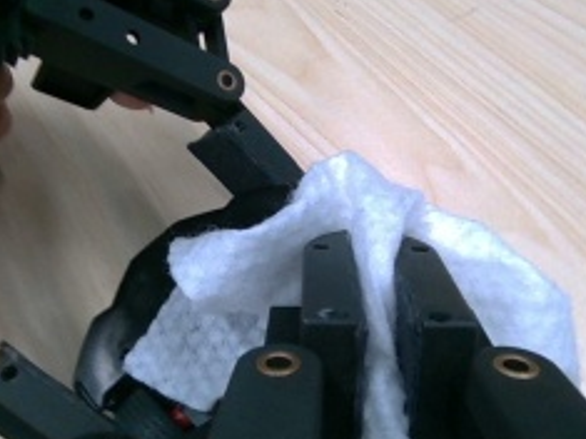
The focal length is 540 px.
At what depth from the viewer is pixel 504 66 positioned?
0.23 meters

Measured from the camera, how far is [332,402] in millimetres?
72

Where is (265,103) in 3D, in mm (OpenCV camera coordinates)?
(-10, -44, 211)

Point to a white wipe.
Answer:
(480,300)

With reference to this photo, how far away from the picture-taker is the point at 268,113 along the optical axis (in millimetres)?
207

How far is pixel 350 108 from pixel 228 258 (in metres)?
0.13

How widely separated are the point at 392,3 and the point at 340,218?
7.42 inches

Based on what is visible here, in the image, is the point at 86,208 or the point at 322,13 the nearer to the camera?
the point at 86,208

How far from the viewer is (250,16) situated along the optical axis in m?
0.24

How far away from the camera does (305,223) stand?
96 millimetres

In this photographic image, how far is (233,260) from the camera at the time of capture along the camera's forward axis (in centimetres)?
9.5

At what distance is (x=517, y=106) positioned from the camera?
0.695 ft

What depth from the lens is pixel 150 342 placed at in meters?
0.09

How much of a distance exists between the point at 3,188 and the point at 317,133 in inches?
4.29

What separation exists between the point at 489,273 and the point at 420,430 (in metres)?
0.04

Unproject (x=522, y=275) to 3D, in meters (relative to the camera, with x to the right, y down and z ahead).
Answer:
(0.041, 0.010, 0.096)

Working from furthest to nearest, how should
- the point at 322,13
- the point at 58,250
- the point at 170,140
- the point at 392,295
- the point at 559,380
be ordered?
the point at 322,13 → the point at 170,140 → the point at 58,250 → the point at 392,295 → the point at 559,380

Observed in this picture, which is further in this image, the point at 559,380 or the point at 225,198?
the point at 225,198
